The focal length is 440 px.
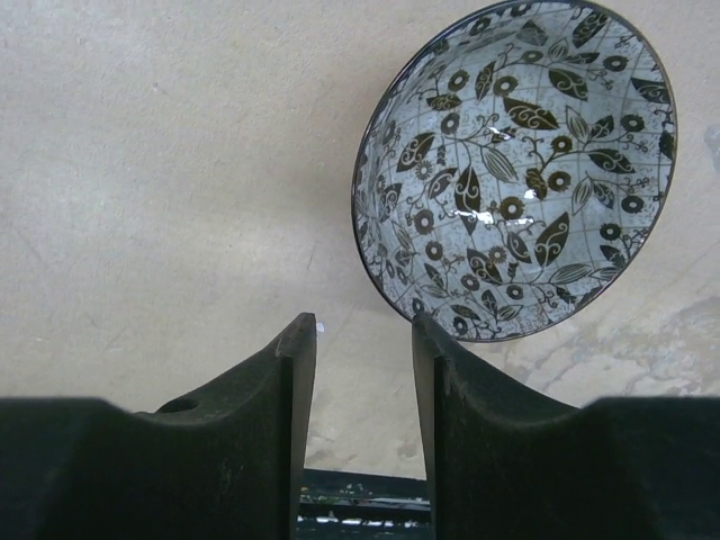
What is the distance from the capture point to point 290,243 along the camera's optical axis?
20.0 cm

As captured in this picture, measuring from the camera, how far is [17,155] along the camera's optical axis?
0.164 metres

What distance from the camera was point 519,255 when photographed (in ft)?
0.609

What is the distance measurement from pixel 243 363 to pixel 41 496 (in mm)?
69

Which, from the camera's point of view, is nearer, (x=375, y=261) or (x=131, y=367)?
(x=375, y=261)

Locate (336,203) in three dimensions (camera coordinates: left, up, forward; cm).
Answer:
(1.4, 3.2, 19.6)

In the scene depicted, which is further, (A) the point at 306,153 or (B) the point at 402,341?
(B) the point at 402,341

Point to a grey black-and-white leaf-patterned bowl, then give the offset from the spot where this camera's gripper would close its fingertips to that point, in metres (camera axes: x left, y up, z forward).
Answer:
[512,169], offset (-0.061, 0.060, 0.034)

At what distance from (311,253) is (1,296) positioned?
13.2cm

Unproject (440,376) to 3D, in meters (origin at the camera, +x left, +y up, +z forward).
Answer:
(-0.016, -0.022, 0.095)

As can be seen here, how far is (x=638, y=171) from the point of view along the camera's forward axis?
0.545ft

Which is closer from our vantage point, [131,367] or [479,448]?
[479,448]

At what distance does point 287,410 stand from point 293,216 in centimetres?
11.6

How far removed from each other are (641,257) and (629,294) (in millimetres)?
23

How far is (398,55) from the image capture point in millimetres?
176

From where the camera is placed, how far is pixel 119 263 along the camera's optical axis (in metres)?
0.189

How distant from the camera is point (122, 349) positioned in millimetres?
206

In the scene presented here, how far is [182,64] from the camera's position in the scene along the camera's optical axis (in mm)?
162
